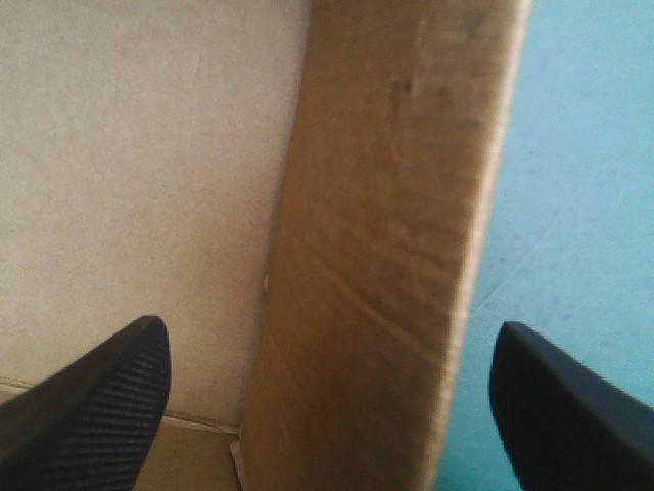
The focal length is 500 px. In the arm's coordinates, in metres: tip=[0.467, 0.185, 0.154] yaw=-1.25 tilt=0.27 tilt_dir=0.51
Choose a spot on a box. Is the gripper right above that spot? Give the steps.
Box: at (153, 113)
Where the gripper would land: (337, 294)
Error right in the image ≈ -0.065 m
Error up in the image ≈ 0.063 m
Image right, in the arm's axes = (cos(yaw), sin(yaw)) = (cos(-1.25), sin(-1.25)) = (0.315, -0.949)
Image up, in the arm's axes = (-sin(yaw), cos(yaw)) = (0.949, 0.315)
Move = error right * image right + error up * image up = -0.065 * (0.315, -0.949) + 0.063 * (0.949, 0.315) = (0.039, 0.082) m
Target = tip + move = (0.467, 0.185) + (0.039, 0.082) = (0.506, 0.267) m
Length of the move = sqrt(0.039^2 + 0.082^2) = 0.091 m
Lined up (within 0.02 m)? 0.091 >= 0.02, so no
